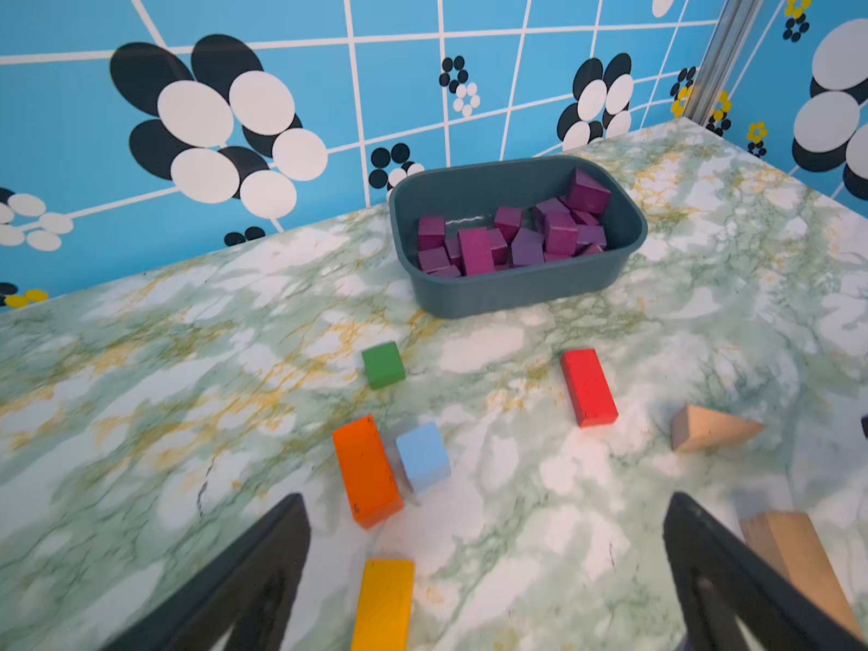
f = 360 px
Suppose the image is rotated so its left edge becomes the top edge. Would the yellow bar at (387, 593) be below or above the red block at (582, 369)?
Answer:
Above
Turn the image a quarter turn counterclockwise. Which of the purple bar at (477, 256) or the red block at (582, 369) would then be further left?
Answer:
The purple bar
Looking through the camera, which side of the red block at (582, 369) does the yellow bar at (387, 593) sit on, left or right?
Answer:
Left
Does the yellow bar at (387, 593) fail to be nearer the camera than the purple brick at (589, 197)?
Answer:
No
